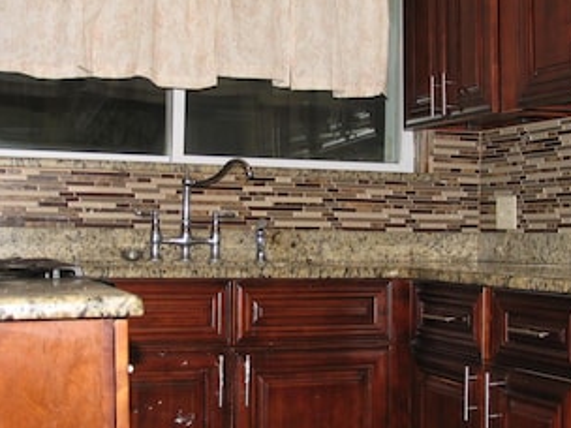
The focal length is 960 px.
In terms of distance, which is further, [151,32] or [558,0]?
[151,32]

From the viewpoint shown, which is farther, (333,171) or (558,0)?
(333,171)

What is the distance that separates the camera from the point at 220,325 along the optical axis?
2.82m

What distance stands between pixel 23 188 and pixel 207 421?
3.38 ft

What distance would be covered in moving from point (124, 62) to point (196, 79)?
25 centimetres

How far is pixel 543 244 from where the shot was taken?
3312mm

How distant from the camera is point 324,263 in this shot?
339 cm

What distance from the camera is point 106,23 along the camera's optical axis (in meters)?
3.21

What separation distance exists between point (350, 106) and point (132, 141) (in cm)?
86

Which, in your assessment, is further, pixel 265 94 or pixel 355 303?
pixel 265 94

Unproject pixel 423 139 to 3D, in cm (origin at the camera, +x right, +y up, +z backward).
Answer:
(52, 28, -367)

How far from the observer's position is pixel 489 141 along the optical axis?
145 inches

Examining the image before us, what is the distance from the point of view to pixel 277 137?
11.7 feet

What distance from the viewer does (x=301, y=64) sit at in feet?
11.3

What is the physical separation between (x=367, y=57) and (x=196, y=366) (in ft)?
4.47

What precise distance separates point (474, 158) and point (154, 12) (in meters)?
1.35

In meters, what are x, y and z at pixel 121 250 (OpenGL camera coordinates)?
(-0.56, -0.12, -3.25)

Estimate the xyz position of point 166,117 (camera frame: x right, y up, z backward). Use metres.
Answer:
(-0.43, 0.35, -3.43)

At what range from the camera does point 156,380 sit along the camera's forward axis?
2750 mm

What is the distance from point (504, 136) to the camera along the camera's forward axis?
358 cm

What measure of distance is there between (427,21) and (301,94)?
0.54 m
